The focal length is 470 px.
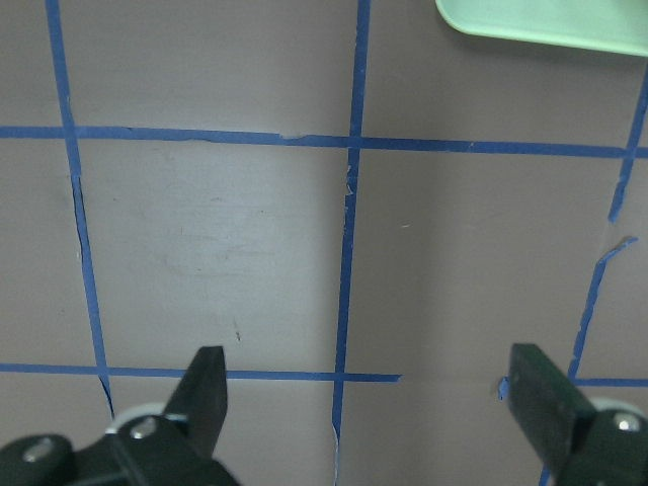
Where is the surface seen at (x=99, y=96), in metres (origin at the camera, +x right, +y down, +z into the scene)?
(-0.191, -0.119, 0.388)

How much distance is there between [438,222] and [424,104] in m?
0.105

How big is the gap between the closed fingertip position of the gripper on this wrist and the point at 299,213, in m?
0.275

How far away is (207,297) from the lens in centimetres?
44.7

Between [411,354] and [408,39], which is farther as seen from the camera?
[411,354]

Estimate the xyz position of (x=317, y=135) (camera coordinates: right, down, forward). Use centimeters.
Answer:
(-1.3, -9.0, 40.2)

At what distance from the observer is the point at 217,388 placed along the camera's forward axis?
13.4 cm

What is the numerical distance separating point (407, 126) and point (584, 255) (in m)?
0.211

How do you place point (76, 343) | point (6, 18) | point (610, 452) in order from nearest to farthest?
point (610, 452) < point (6, 18) < point (76, 343)

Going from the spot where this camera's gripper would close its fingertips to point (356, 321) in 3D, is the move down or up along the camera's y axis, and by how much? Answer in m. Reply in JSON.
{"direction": "down", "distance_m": 0.040}

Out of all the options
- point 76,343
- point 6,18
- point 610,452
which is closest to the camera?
point 610,452

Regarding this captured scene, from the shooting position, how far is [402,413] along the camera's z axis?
19.82 inches

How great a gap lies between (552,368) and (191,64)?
35.5cm

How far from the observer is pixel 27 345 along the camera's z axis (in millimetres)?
467

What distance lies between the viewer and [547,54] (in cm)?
38.3

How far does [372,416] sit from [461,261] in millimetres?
195

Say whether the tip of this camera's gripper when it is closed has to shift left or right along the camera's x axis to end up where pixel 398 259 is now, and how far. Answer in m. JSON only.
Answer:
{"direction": "right", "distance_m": 0.050}

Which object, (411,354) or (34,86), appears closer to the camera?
(34,86)

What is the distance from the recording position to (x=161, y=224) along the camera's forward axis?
42.2cm

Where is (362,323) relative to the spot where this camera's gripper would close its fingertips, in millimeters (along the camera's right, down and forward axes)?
(19, 42, 305)

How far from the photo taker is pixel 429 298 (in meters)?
0.457

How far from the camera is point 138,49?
377mm

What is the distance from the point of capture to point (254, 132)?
0.399 m

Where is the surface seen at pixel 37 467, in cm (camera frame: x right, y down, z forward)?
(-5.4, 4.2, 8.7)

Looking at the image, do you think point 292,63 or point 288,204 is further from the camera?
point 288,204

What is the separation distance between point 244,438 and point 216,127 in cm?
33.0

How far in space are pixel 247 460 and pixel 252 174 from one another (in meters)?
0.320
